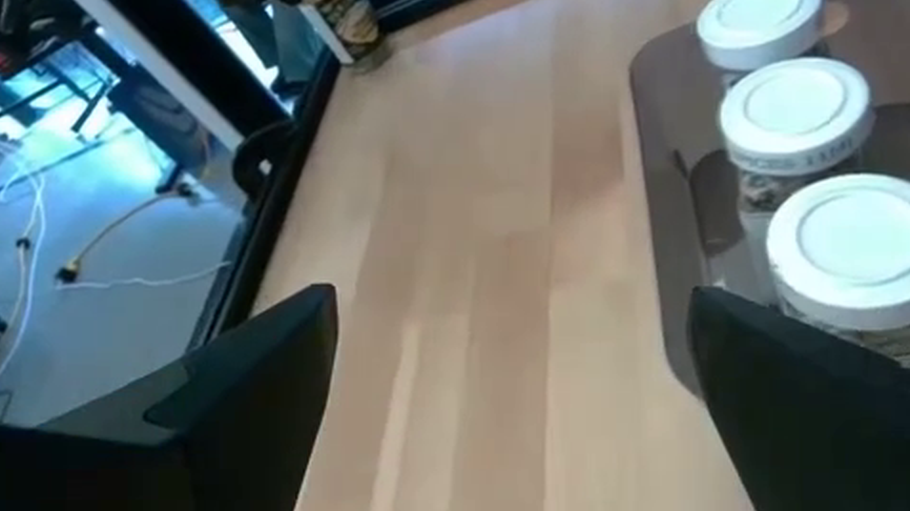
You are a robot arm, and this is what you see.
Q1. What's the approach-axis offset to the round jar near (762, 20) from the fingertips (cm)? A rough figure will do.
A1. 15 centimeters

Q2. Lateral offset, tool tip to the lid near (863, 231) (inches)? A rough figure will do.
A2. 4 inches right

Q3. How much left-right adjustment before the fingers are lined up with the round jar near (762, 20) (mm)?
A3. 114 millimeters right

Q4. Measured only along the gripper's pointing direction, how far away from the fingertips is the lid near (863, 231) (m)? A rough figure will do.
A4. 0.06 meters

